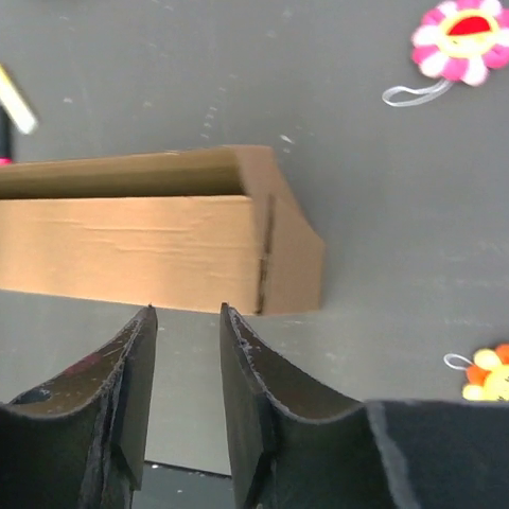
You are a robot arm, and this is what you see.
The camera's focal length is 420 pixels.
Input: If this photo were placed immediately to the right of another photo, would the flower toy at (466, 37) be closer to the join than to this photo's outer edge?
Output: no
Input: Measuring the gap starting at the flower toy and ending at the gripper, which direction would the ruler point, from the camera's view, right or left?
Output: left
